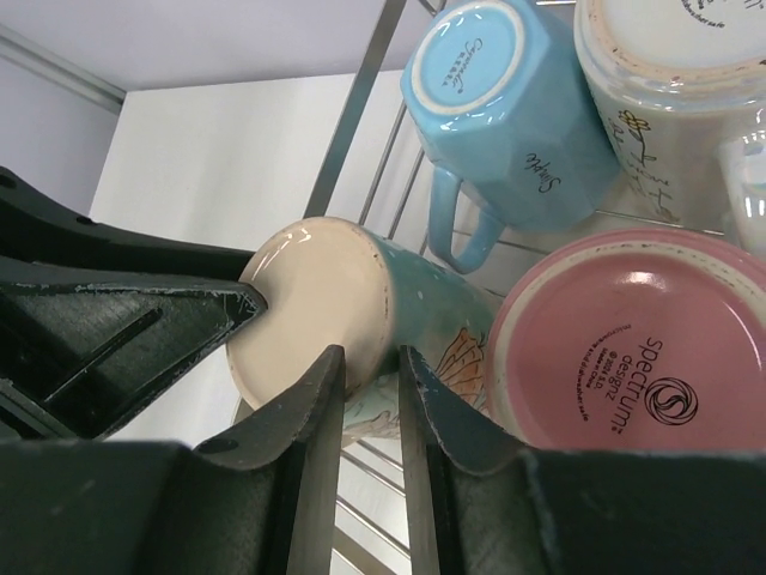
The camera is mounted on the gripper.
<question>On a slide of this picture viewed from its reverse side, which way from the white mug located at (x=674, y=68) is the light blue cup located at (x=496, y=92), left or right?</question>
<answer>right</answer>
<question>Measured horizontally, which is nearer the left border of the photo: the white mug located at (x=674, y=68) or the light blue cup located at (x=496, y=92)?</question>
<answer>the light blue cup</answer>
